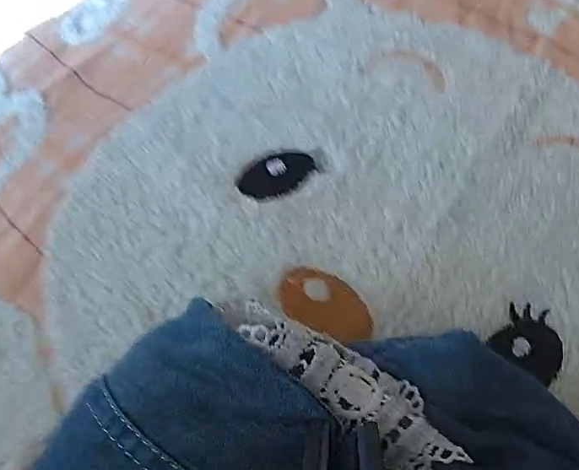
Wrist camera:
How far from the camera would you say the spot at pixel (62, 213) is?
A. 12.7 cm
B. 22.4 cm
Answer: B
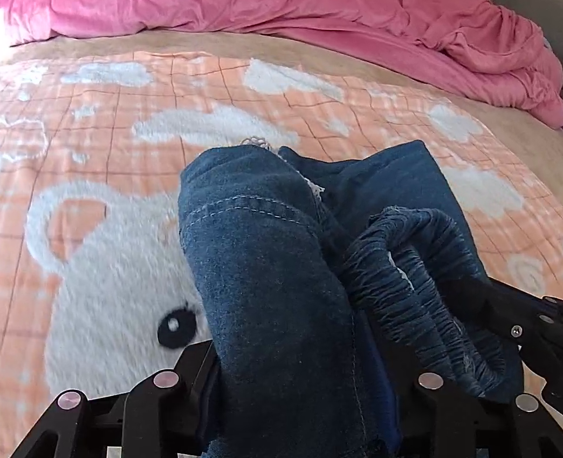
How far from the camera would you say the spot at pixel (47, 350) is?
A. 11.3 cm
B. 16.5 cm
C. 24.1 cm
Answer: B
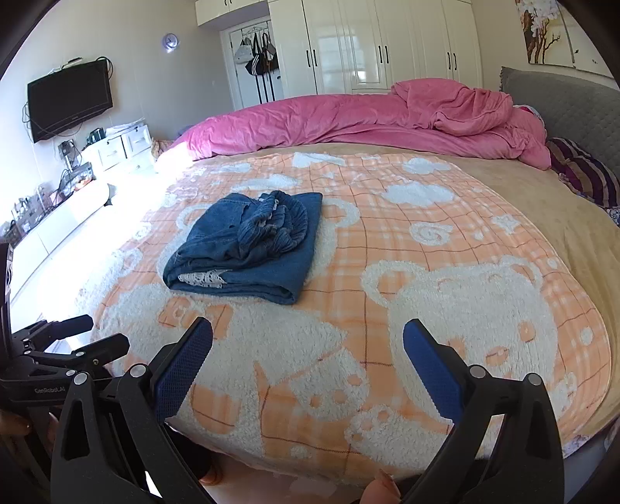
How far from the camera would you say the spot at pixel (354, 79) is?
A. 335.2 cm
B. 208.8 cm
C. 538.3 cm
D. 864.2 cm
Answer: B
